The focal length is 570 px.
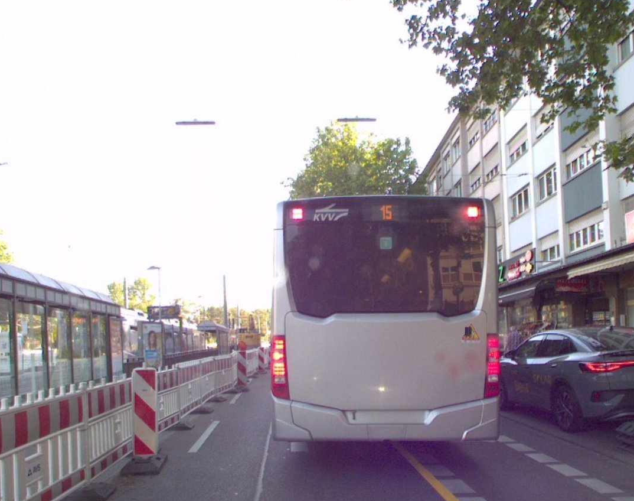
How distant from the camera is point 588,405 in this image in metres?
8.00

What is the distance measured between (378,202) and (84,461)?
13.2 feet

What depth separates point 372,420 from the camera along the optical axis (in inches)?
236

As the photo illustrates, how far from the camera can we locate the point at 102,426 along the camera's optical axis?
6.13 m

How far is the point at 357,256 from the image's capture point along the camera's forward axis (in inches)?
246

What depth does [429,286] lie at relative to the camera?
6.21m

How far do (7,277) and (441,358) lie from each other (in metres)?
7.57

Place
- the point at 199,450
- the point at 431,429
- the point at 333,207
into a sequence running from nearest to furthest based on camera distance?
1. the point at 431,429
2. the point at 333,207
3. the point at 199,450

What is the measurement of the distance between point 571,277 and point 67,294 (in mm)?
14431

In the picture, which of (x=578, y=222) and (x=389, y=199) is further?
(x=578, y=222)

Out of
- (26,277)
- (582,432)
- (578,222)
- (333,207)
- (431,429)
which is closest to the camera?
(431,429)

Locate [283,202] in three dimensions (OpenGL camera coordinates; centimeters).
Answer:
(-37, 50, -645)

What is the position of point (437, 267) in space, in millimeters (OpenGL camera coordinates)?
(1312, -194, -6237)

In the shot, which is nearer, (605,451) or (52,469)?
(52,469)

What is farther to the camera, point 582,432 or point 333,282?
point 582,432

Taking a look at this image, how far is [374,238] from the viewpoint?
6.24m

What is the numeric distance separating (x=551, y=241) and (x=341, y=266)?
21386 millimetres

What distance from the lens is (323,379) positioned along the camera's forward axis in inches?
239

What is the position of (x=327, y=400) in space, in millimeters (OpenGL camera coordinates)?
(122, -1597, -6025)

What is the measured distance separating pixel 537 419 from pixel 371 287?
546 centimetres

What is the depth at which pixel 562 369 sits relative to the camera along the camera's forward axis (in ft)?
28.3

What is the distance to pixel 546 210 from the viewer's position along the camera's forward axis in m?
25.5

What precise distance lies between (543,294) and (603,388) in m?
18.4
